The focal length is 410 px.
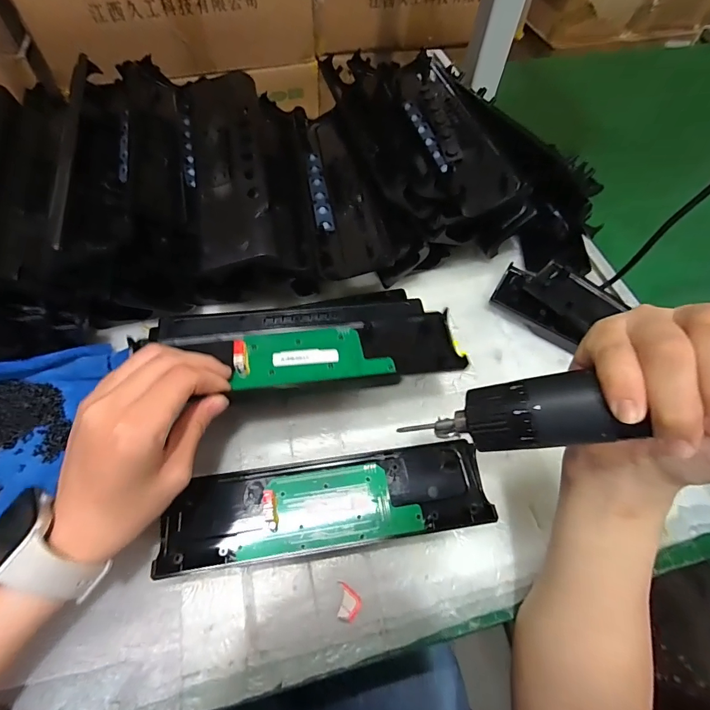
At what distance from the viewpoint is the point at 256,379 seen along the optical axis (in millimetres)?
296

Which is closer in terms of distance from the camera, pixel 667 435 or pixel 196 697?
pixel 667 435

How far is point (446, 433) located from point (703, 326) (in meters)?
0.120

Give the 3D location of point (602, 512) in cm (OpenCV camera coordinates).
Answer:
(13.5, 8.5, 22.8)

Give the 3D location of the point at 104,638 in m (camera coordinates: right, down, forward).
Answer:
(-0.167, 0.187, 0.280)

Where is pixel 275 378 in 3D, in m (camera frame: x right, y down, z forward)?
(-0.058, 0.016, 0.299)

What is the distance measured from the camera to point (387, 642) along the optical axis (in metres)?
0.292

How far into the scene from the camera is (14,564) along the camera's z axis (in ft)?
0.693

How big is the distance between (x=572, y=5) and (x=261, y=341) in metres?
1.244

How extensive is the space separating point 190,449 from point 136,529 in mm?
51

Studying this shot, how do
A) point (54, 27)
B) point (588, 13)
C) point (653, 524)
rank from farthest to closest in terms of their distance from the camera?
point (588, 13) > point (54, 27) > point (653, 524)

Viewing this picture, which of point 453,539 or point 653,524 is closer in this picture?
point 653,524

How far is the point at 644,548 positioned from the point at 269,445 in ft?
0.867

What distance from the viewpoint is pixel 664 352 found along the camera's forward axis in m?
0.161

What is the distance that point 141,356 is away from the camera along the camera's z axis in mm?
249

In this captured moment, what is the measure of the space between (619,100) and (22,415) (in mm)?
1352

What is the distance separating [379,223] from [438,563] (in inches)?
11.74

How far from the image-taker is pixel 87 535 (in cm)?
22.3

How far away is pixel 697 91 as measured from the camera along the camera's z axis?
0.869 m

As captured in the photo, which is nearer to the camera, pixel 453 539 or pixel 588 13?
pixel 453 539

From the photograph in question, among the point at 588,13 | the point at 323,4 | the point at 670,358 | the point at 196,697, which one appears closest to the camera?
the point at 670,358

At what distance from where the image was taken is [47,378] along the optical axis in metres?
0.362

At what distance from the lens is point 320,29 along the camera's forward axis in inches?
34.83
